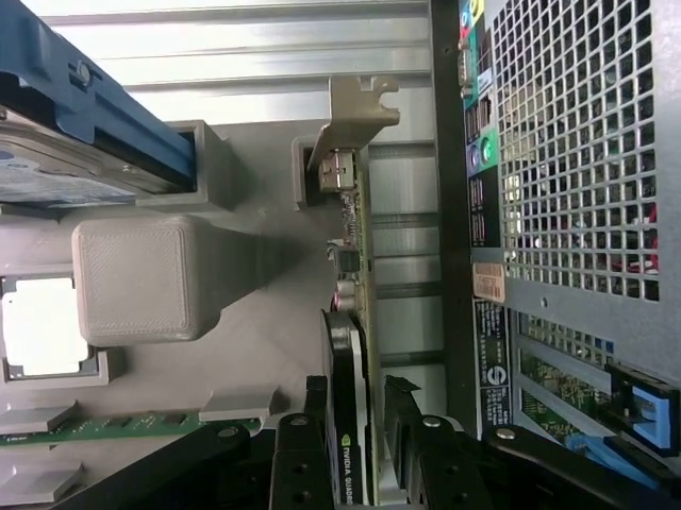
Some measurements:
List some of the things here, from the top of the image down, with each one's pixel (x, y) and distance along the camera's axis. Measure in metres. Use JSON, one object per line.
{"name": "gray plastic block", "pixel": [299, 147], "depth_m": 0.186}
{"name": "gray plastic block", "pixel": [217, 164], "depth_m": 0.201}
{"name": "gray plastic block", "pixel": [28, 217], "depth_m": 0.221}
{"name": "gray plastic block", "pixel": [162, 278], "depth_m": 0.091}
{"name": "gray plastic block", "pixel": [110, 361], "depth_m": 0.218}
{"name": "gray plastic block", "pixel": [254, 401], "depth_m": 0.220}
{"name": "gray plastic block", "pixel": [44, 414], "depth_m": 0.213}
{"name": "green RAM module", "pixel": [171, 423], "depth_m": 0.215}
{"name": "gray plastic block", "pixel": [38, 480], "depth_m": 0.217}

